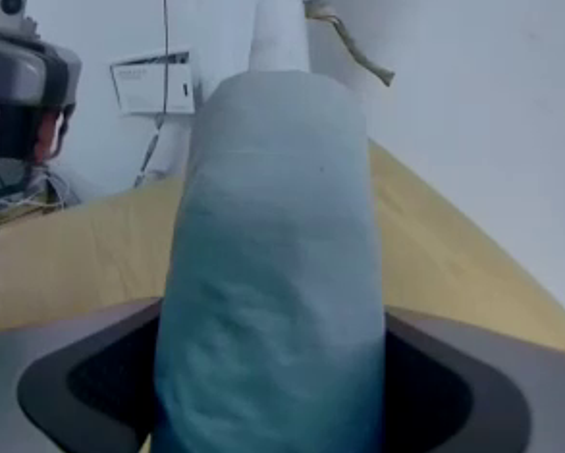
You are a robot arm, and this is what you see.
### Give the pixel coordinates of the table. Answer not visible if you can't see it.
(x=469, y=249)

